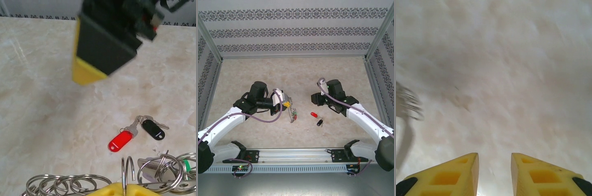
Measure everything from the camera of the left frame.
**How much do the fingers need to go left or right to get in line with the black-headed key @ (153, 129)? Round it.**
Something like 5 centimeters to the right.

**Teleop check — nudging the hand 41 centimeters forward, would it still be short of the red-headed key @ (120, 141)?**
No

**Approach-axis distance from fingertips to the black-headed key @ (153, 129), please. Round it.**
24 centimeters forward.

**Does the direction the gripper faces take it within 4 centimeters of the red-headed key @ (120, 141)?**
No

